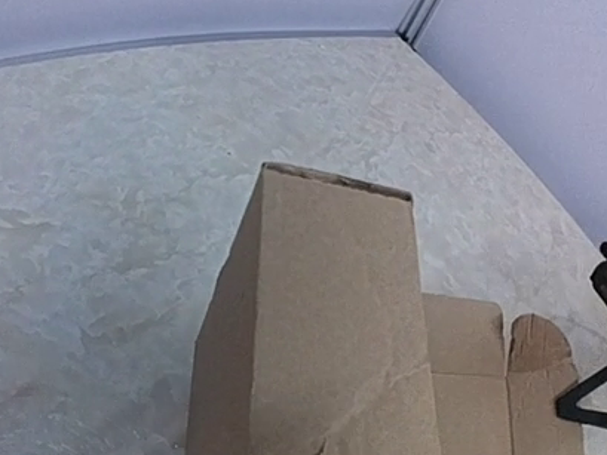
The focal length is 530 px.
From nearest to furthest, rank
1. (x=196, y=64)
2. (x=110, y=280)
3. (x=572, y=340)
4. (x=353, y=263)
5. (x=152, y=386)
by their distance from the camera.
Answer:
1. (x=353, y=263)
2. (x=152, y=386)
3. (x=110, y=280)
4. (x=572, y=340)
5. (x=196, y=64)

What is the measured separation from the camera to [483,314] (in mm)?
397

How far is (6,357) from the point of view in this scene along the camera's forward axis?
295mm

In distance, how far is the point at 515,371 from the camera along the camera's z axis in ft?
1.30

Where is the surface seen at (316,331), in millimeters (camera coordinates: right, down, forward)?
(5, 34, 171)

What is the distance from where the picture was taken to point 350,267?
0.626 ft

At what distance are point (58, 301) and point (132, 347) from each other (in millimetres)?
63

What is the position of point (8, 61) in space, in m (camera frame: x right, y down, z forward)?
(-0.314, -0.185, 0.485)

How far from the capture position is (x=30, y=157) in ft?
1.32

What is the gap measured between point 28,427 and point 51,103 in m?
0.31

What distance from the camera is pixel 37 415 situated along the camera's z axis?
0.924ft

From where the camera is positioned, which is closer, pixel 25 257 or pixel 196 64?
pixel 25 257

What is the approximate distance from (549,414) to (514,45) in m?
0.60

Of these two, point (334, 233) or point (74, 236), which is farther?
point (74, 236)

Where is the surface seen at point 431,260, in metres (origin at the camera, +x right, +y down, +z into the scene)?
(0.126, 0.031, 0.507)

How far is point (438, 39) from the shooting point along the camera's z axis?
872mm

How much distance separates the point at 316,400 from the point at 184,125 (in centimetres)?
39.3

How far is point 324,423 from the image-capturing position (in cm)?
15.4

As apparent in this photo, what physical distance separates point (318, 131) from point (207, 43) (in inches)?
7.23

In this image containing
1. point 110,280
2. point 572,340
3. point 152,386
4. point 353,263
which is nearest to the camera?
point 353,263

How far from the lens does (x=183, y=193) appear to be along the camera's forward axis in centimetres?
44.3

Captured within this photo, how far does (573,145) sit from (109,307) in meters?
0.70

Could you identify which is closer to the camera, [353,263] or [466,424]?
[353,263]
